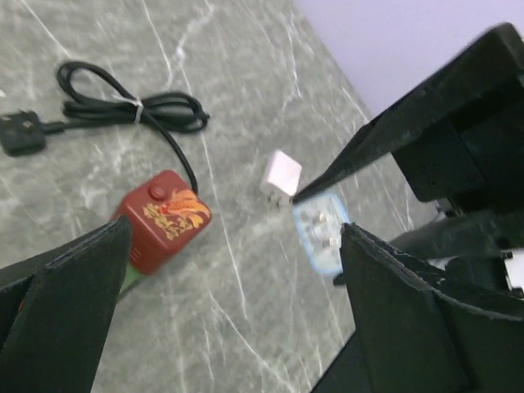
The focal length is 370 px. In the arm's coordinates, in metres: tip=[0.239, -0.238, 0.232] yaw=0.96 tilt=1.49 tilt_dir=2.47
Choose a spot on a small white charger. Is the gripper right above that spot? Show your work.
Small white charger: pixel (280, 174)
Going straight down, the gripper lands at: (97, 328)
Error right in the image ≈ 0.174 m
Error up in the image ≈ 0.205 m
Image right, in the arm's axes = (cos(yaw), sin(yaw)) = (cos(0.96), sin(0.96)) = (0.574, 0.819)
Image up, in the arm's axes = (-sin(yaw), cos(yaw)) = (-0.819, 0.574)
Move = error right · image right + error up · image up = 0.174 · (0.574, 0.819) + 0.205 · (-0.819, 0.574) = (-0.068, 0.260) m
Target = tip + move = (0.239, -0.238) + (-0.068, 0.260) = (0.171, 0.022) m
Length of the move = √((-0.068)² + 0.260²) = 0.269 m
Lined up (within 0.02 m)? 0.269 ≥ 0.02, so no
